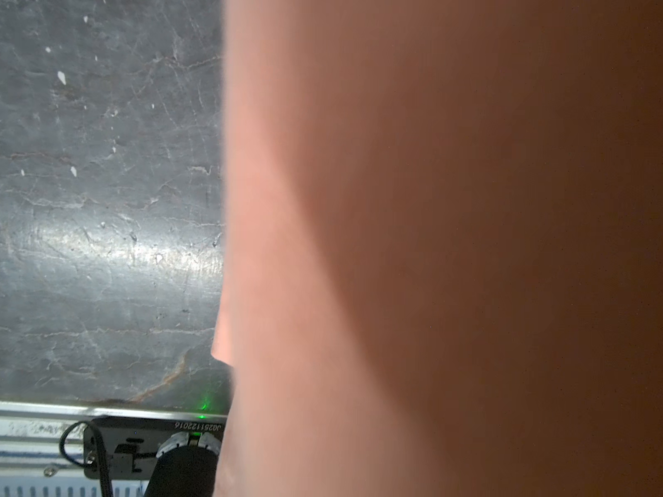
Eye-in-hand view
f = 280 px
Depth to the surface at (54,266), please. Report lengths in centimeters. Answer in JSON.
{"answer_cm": 22.3}
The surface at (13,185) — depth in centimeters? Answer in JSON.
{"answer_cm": 20.1}
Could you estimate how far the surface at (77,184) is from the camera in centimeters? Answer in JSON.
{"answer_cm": 20.6}
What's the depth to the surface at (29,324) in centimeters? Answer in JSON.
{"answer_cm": 23.5}
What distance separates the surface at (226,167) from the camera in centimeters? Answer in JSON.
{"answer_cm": 21.6}
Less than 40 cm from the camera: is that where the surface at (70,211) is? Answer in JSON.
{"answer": true}
